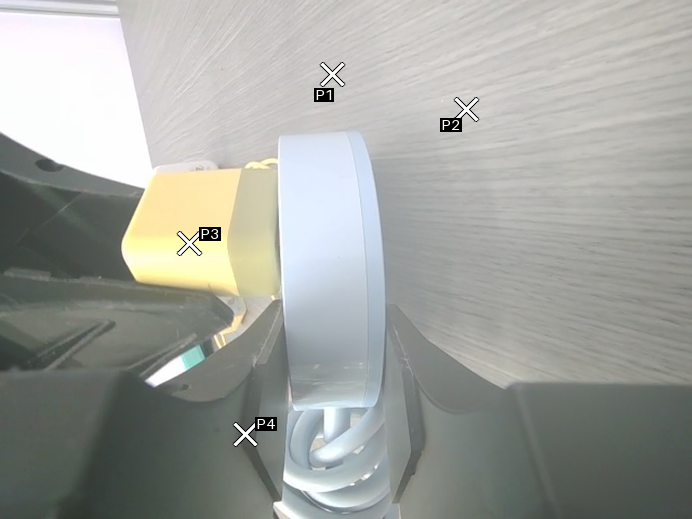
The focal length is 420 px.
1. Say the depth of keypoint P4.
75 millimetres
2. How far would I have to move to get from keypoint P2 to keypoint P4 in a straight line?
109 millimetres
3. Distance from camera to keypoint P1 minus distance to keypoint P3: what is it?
65 millimetres
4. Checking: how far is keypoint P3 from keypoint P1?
109 millimetres
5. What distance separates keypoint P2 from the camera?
129 millimetres
